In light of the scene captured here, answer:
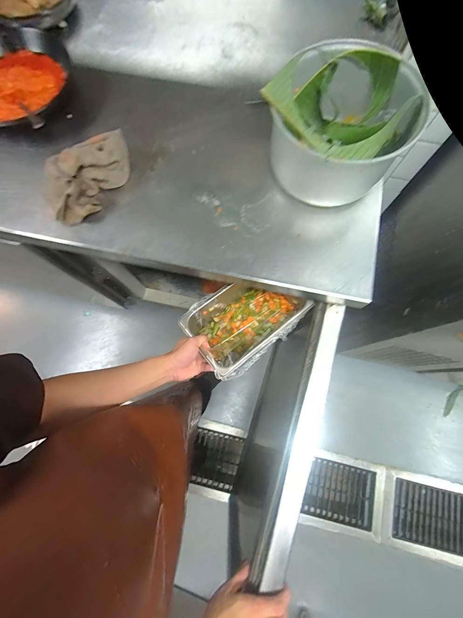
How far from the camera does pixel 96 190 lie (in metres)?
0.509

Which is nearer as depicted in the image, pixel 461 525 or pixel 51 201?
pixel 51 201

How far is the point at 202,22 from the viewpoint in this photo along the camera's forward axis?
624 millimetres

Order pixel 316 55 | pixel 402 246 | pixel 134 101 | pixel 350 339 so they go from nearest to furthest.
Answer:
pixel 316 55
pixel 134 101
pixel 402 246
pixel 350 339

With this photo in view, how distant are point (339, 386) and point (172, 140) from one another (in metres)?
1.212

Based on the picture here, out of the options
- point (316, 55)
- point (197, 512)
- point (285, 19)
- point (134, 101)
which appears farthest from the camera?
point (197, 512)

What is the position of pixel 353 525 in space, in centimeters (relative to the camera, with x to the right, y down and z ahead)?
(50.8, 90.3, 111.1)

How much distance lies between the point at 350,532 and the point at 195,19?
1.781 metres

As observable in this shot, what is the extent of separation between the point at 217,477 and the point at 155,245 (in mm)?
1093

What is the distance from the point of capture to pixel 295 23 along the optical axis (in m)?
0.662

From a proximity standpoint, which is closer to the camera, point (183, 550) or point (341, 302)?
point (341, 302)

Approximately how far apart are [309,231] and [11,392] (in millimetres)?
517

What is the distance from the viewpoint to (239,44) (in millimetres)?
614

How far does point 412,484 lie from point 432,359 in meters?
0.699

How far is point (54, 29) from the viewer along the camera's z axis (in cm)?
62.0

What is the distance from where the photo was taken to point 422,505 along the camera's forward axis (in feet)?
3.763

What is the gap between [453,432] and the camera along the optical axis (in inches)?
47.20

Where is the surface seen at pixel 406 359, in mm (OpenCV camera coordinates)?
(624, 178, 947)

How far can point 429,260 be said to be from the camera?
662mm

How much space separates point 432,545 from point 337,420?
0.603 meters

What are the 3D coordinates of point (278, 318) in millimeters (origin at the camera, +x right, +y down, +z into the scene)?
(115, 22, 647)

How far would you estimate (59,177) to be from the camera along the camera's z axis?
46.8 centimetres

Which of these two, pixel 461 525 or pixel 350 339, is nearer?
pixel 350 339
